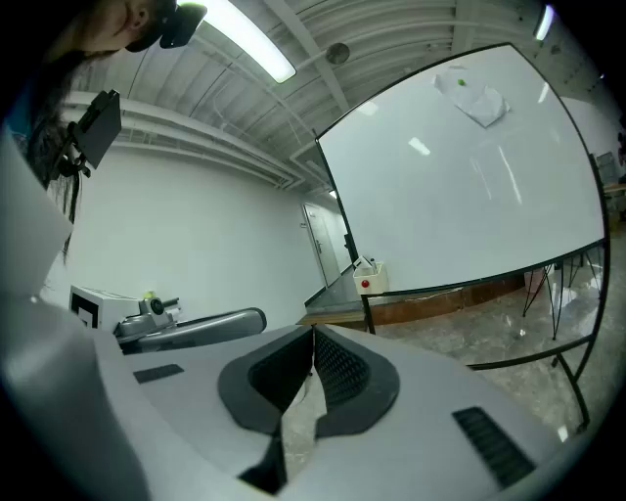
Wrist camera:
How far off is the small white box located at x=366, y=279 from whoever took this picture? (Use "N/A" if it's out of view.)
0.58 m
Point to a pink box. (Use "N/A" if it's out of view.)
N/A
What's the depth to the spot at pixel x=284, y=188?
2.83 m
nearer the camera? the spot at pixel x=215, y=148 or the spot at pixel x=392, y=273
the spot at pixel x=392, y=273
